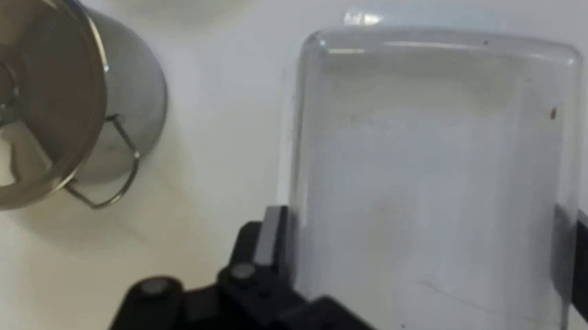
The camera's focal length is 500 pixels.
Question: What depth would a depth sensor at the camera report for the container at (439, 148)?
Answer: 20.4 centimetres.

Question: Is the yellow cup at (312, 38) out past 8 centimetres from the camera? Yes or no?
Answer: Can't see any yellow cup.

